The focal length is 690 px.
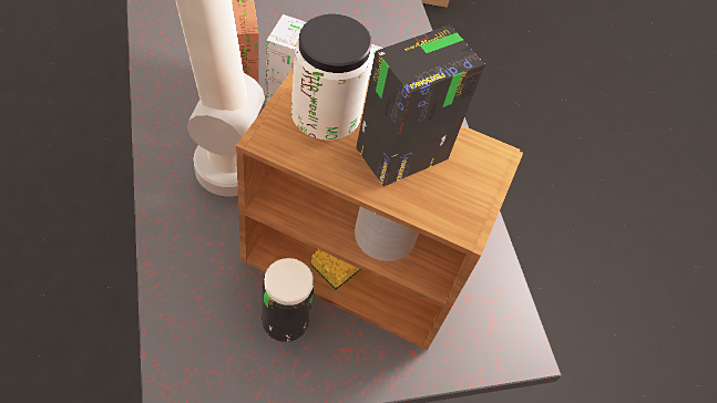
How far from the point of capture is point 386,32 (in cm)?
138.4

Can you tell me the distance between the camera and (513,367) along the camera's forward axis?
1.022 metres

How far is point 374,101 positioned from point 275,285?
0.290 meters

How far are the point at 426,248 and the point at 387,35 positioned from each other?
1.943ft

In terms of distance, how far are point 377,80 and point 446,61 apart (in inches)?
2.90

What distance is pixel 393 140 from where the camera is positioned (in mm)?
744

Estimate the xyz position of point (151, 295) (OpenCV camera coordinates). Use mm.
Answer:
(-310, 140, 1011)

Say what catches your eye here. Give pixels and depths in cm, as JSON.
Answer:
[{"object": "box", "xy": [417, 103], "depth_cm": 70.2}, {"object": "jar", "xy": [287, 299], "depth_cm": 88.4}]

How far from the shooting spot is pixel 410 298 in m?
1.052

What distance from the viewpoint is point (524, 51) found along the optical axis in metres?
2.388

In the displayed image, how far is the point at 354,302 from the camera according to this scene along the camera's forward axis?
3.398 feet

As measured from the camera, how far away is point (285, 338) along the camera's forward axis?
980mm

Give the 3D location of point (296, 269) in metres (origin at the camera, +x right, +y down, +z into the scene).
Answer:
(-0.083, 0.091, 0.909)

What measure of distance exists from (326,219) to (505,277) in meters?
0.336

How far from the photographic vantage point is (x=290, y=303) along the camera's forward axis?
2.924 feet
